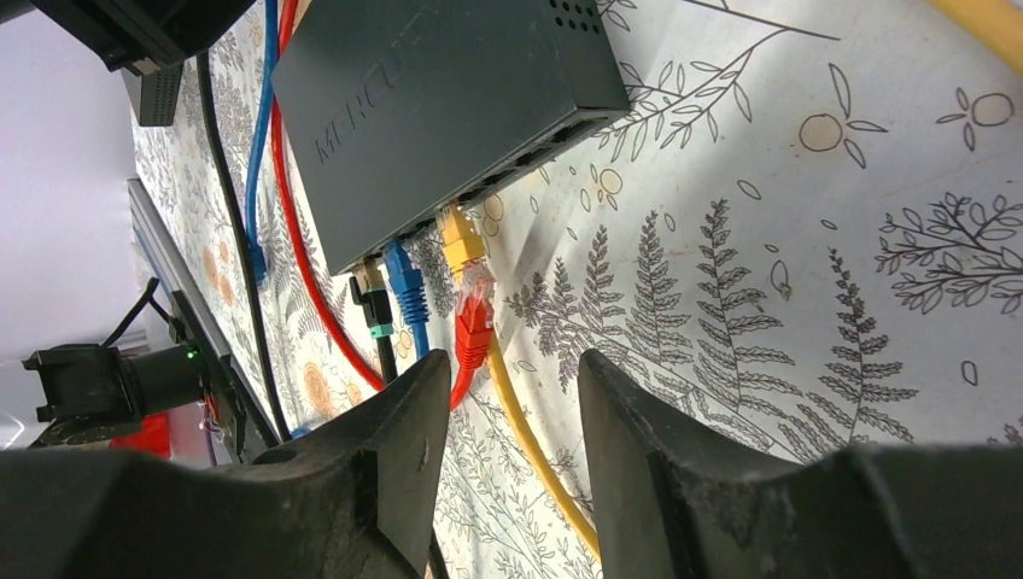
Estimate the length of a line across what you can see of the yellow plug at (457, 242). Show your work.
Physical span ≈ 1.4 cm
Edge pixels: (442, 249), (478, 234)
Span in pixels = √((478 − 442)² + (249 − 234)²) = 39 px
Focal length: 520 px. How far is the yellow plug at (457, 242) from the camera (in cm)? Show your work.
Distance = focal length × physical span ÷ span in pixels = 520 × 1.4 ÷ 39 = 18.7 cm
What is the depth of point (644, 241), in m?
0.150
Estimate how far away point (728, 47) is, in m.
0.122
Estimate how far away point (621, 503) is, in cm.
8.8
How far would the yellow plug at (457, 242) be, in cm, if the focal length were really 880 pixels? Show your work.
Distance = focal length × physical span ÷ span in pixels = 880 × 1.4 ÷ 39 = 31.6 cm
